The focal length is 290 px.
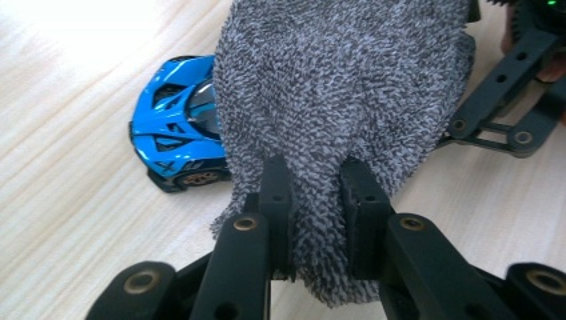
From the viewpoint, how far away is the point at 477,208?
159 mm

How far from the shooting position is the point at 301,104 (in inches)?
4.15

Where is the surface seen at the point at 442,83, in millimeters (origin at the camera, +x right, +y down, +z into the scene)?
(64, -31, 116)

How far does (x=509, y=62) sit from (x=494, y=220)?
3.36 inches

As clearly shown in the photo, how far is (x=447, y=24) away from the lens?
0.417 feet

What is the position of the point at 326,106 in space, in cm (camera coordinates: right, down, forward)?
(1.6, -2.0, 10.4)

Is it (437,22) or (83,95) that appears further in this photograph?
(83,95)

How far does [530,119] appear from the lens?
4.42 inches

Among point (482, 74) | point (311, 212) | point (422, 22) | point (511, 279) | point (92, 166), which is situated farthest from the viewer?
point (482, 74)

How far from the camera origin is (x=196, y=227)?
0.482 ft

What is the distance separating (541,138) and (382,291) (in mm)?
91

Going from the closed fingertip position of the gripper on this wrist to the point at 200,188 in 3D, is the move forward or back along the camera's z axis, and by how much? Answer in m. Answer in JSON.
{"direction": "forward", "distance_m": 0.041}

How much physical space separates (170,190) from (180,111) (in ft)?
0.13

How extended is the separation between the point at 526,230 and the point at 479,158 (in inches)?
1.76

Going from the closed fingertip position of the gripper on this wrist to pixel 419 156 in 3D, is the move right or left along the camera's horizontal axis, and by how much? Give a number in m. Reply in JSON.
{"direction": "right", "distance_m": 0.039}

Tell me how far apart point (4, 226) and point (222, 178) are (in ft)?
0.36

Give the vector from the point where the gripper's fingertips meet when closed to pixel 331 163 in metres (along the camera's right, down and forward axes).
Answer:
(0.006, -0.006, -0.018)

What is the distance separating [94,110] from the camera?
6.59 inches

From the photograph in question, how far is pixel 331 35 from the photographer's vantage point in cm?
12.9

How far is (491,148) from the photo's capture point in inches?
4.89

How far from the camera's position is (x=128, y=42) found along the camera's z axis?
0.19 m

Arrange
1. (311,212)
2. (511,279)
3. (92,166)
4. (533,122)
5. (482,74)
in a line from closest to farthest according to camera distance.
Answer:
1. (511,279)
2. (311,212)
3. (533,122)
4. (92,166)
5. (482,74)

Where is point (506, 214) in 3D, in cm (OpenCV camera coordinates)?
(12.3, 3.0, 15.9)

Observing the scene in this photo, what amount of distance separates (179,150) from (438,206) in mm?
139

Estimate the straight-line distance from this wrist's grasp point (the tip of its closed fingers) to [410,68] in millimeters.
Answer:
64

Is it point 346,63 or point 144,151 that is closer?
point 346,63
